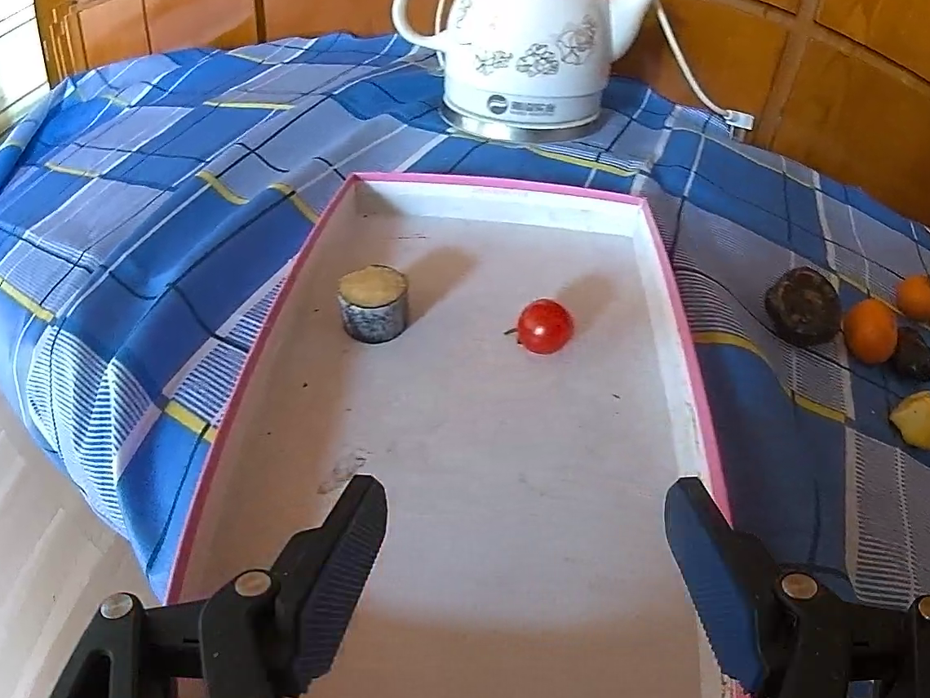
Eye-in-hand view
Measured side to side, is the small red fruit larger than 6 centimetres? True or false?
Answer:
False
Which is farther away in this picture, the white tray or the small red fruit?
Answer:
The small red fruit.
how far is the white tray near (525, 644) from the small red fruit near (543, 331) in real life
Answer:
It comes to 13.5 centimetres.
